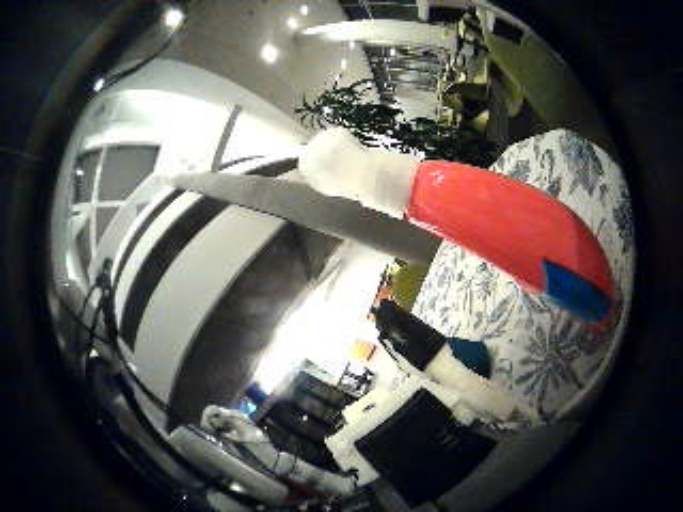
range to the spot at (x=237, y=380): 85.1in
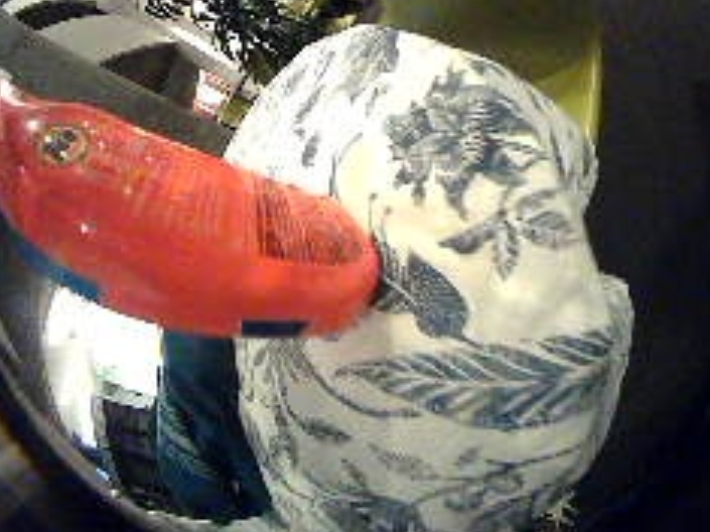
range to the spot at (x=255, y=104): 17.7in
